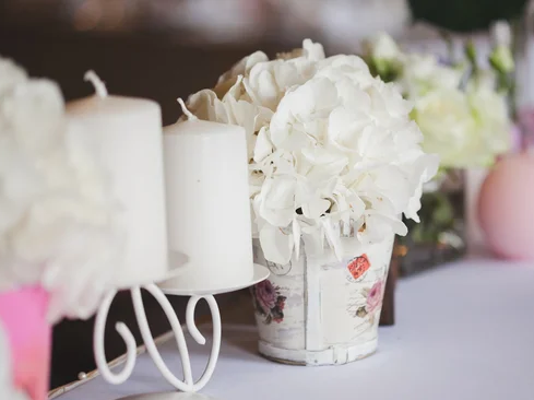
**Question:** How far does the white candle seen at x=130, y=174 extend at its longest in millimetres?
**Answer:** 135 mm

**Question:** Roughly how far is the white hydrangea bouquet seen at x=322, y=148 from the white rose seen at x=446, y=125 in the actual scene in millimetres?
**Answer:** 365 mm

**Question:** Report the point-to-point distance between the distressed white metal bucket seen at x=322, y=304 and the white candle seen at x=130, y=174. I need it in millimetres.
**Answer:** 255 mm

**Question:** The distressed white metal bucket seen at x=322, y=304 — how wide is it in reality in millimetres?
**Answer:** 119 mm

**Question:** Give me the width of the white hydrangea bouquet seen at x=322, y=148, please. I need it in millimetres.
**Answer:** 174 mm

